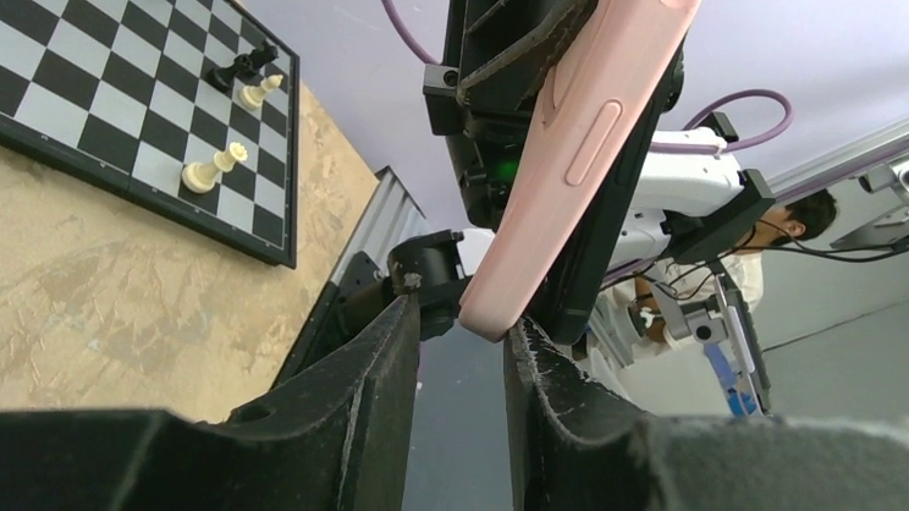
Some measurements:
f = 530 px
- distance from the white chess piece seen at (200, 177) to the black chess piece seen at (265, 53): 19 centimeters
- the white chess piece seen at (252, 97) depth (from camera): 53 centimeters
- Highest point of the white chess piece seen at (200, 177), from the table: 7 centimeters
